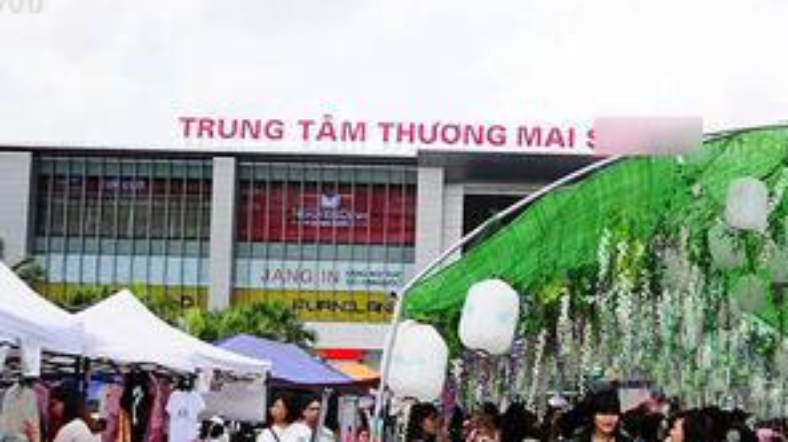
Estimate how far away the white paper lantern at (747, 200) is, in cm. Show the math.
Endpoints: (747, 176), (747, 231)
Real size ≈ 35.3 cm
Size in the image = 231 - 176 = 55 px
Focal length ≈ 1030 px
Distance = focal length * real size / size in the image = 1030 * 35.3 / 55 = 661.1 cm
